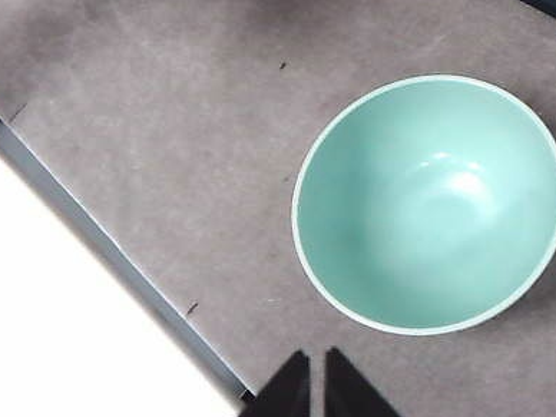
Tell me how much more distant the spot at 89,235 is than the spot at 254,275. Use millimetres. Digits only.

60

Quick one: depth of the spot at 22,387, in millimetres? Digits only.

401

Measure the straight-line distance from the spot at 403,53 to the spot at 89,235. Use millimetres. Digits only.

226

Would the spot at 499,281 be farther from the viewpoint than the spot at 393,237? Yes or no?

No.

